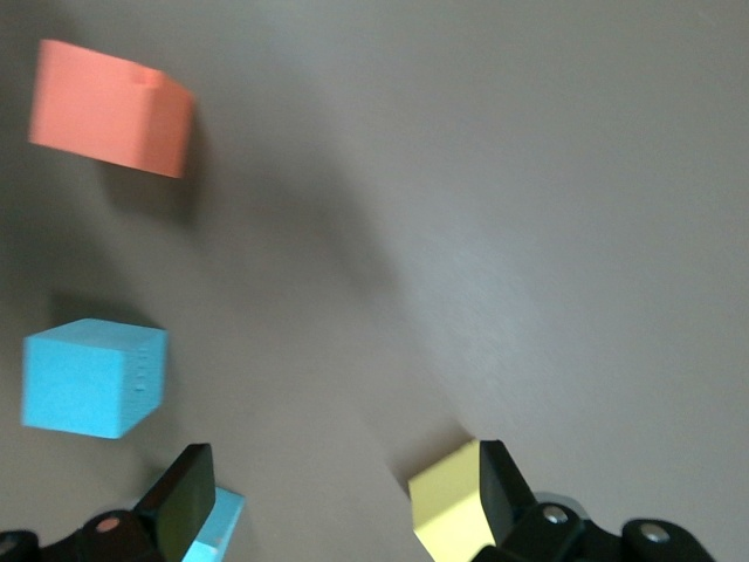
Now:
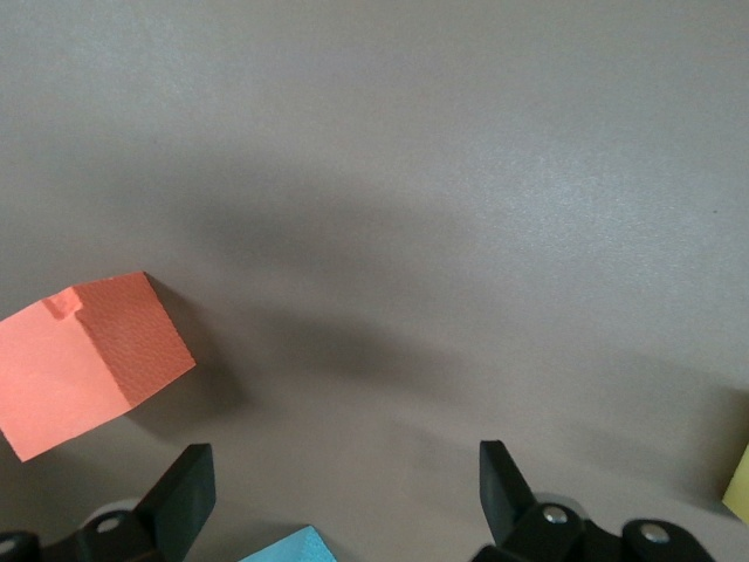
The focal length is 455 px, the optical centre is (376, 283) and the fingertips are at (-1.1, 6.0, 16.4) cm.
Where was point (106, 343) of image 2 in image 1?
[153, 120]
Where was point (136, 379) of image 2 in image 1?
[149, 154]
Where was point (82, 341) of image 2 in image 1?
[137, 106]
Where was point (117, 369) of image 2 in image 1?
[143, 139]
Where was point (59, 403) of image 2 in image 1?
[91, 127]
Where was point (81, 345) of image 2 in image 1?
[135, 108]
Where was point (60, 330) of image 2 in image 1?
[129, 89]
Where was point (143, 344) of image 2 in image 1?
[165, 139]
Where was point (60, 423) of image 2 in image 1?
[81, 139]
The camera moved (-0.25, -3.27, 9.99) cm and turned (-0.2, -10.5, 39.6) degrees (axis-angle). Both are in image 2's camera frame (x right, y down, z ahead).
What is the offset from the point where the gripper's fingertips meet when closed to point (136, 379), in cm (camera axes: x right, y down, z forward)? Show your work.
In image 1: (149, 154)
Lens distortion: small
With the camera's turn undone = (149, 154) rotated by (0.2, 10.5, -39.6) degrees = (213, 297)
Disparity in y = 297 - 379 = -82 px
Pixels from centre = 297 - 283 = 14 px
Depth = (focal length × move down - pixels from centre × move ahead) / disparity = (455 × (-3.27) - 14 × 9.99) / (-82) = (-1487.85 - 139.86) / (-82) = -1627.71 / (-82) = 19.9 cm
Right of the camera = (x - centre x) × depth / focal length = (136 - 376) × 19.9 / 455 = -10.5 cm
Down from the camera = (y - centre y) × depth / focal length = (379 - 283) × 19.9 / 455 = 4.2 cm
From the fingertips = (right, down, depth) - fingertips = (-10.5, 4.2, 19.9) - (-1.1, 6.0, 16.4) = (-9.4, -1.8, 3.5) cm
Between the fingers? no
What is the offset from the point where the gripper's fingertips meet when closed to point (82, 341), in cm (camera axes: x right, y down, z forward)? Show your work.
In image 1: (137, 106)
Lens distortion: small
With the camera's turn undone = (137, 106) rotated by (0.2, 10.5, -39.6) degrees = (178, 270)
Disparity in x = 178 - 82 = 96 px
Pixels from centre = 178 - 376 = -198 px
Depth = (focal length × move right - pixels from centre × move ahead) / disparity = (455 × (-0.25) - (-198) × 9.99) / 96 = (-113.75 - (-1978.02)) / 96 = 1864.27 / 96 = 19.4 cm
Right of the camera ≈ -12.7 cm
Down from the camera ≈ 2.5 cm
From the fingertips = (right, down, depth) - fingertips = (-12.7, 2.5, 19.4) - (-1.1, 6.0, 16.4) = (-11.6, -3.5, 3.0) cm
Between the fingers? no
